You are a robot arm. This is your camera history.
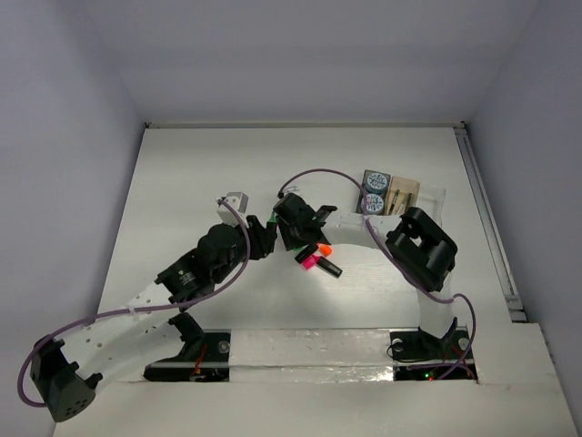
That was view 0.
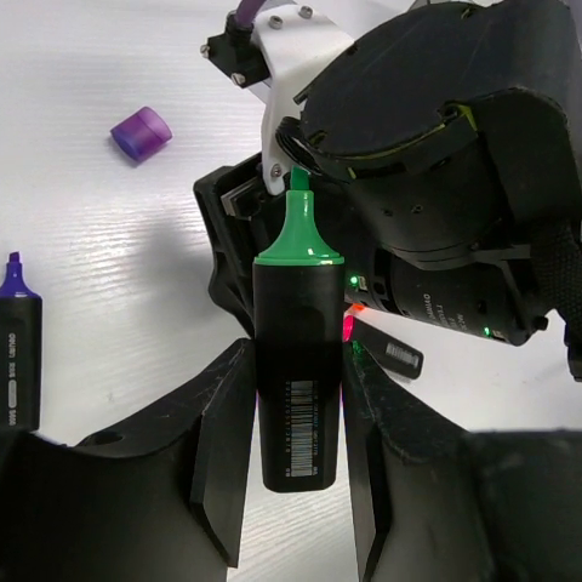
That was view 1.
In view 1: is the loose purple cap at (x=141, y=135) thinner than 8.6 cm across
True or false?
true
